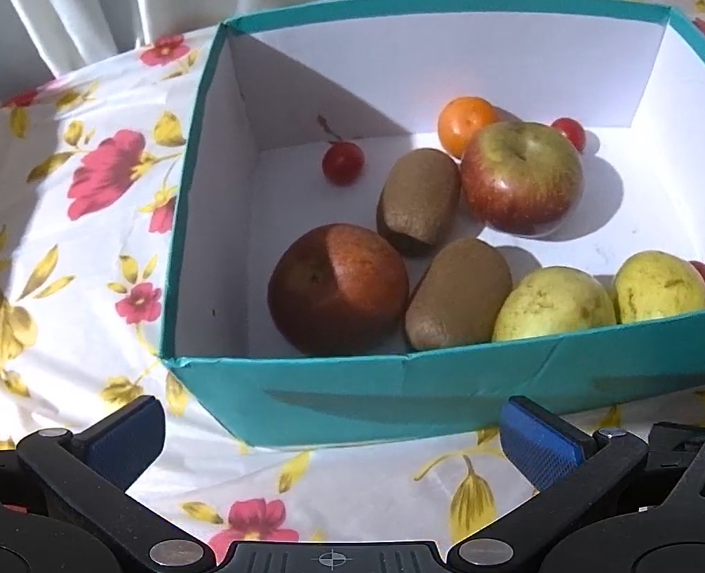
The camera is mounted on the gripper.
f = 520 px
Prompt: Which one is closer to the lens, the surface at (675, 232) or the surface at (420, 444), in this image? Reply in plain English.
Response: Of the surface at (675, 232) and the surface at (420, 444), the one in front from the camera's view is the surface at (420, 444).

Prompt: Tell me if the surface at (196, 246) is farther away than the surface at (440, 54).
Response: no

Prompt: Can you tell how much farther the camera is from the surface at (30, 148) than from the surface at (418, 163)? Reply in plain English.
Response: With the surface at (418, 163) set to zero depth, the surface at (30, 148) sits at 9.8cm.

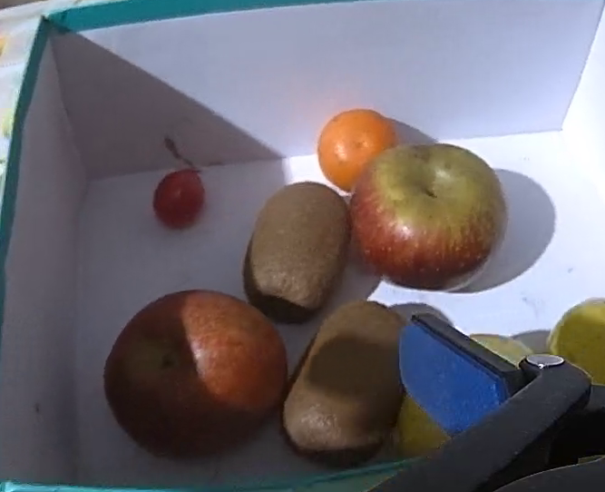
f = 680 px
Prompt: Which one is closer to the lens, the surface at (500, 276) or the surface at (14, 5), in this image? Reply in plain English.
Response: Of the surface at (500, 276) and the surface at (14, 5), the one in front from the camera's view is the surface at (500, 276).

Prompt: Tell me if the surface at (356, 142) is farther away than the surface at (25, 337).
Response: yes

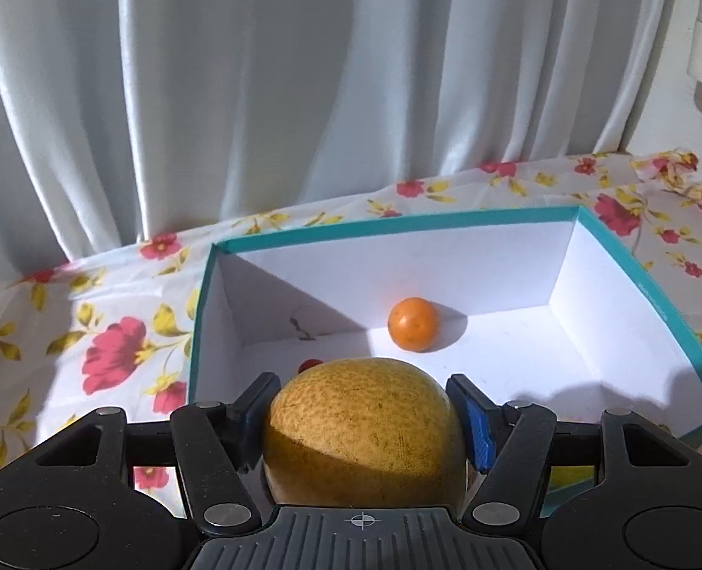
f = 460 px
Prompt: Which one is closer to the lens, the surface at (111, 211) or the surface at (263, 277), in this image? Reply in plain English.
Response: Of the surface at (111, 211) and the surface at (263, 277), the one in front from the camera's view is the surface at (263, 277).

